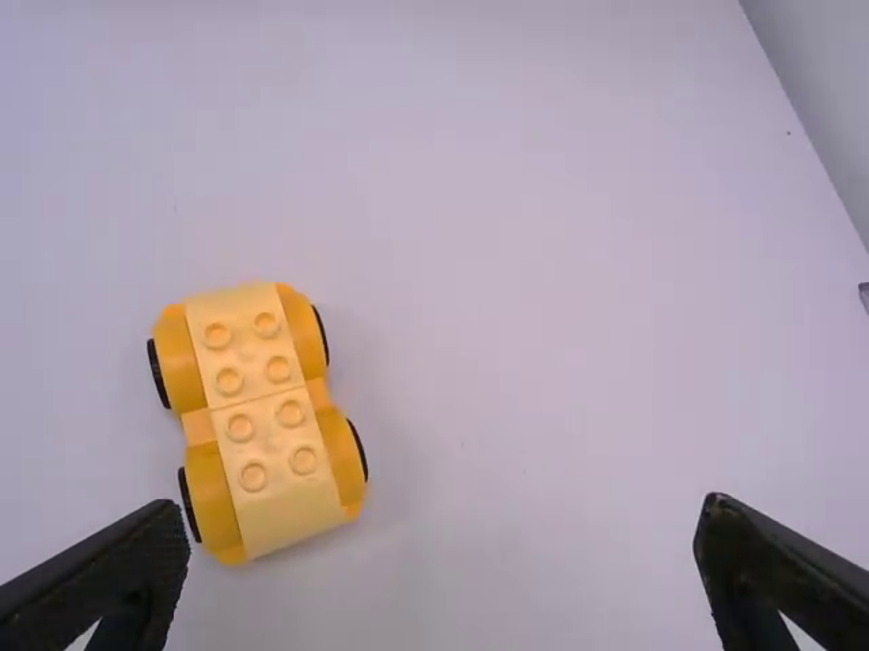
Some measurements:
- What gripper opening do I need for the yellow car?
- About 5.2 cm, judging by the image.
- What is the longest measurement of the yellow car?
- 8.9 cm.
